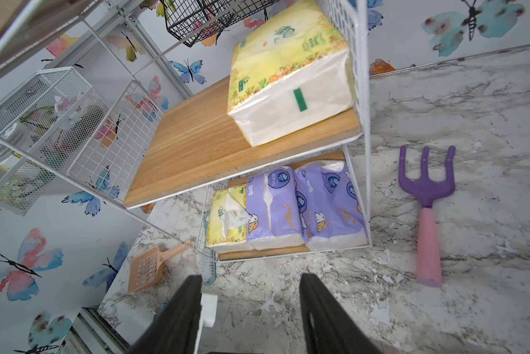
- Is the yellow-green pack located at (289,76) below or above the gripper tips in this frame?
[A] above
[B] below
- A
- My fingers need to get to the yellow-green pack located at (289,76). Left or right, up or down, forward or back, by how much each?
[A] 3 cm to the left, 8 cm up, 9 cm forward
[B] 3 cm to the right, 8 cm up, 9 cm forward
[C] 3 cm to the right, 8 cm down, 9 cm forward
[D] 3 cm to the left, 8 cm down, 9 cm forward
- B
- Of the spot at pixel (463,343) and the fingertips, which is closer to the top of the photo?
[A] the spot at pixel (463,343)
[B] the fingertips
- B
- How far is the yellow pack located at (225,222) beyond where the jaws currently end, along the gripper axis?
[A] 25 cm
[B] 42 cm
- A
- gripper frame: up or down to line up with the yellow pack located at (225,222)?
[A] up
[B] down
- B
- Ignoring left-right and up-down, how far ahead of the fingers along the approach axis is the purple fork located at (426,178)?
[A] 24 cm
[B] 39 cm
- A
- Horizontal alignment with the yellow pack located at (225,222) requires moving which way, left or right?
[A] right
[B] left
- B
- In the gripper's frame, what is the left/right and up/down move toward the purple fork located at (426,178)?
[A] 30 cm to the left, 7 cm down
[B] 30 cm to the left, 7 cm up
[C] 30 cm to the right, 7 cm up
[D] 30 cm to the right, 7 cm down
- D
